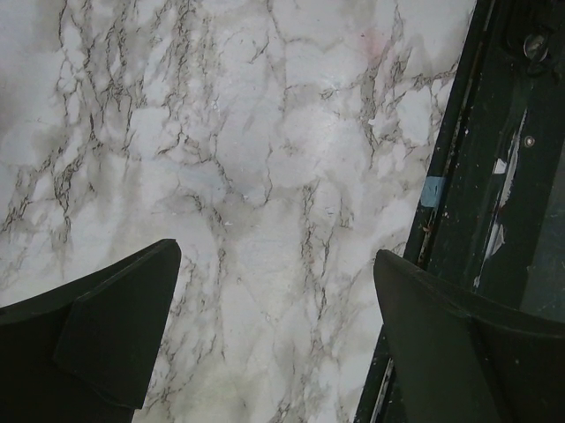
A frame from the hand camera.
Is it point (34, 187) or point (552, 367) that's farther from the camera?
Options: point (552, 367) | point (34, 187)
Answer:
point (34, 187)
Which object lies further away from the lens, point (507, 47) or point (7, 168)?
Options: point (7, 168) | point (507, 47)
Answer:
point (507, 47)
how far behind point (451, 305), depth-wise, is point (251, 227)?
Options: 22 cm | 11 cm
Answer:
22 cm
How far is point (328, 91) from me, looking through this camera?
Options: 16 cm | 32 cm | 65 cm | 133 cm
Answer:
32 cm
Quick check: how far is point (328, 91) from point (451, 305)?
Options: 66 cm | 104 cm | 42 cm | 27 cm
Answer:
27 cm
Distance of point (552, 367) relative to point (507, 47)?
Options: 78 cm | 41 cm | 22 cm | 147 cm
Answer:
41 cm
